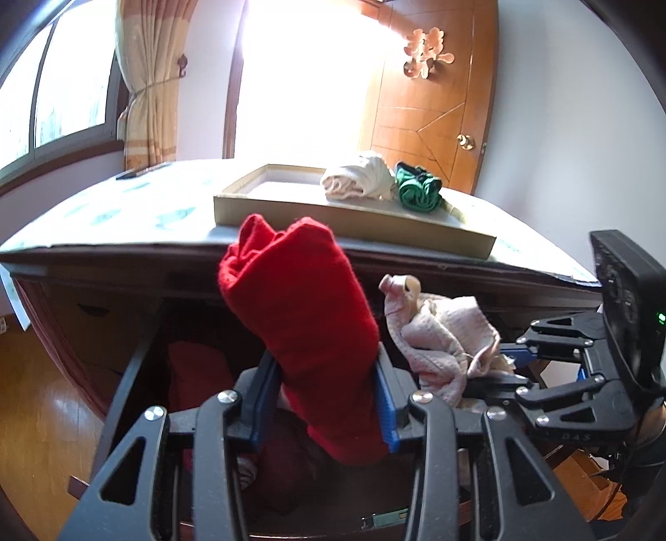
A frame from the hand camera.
Where in the image do you see a red roll, and how far from the camera (in centimetres)? -> x=300, y=333, 9.6 cm
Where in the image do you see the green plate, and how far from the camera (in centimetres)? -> The camera can't see the green plate from here.
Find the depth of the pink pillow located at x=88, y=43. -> I can't find the pink pillow in this picture.
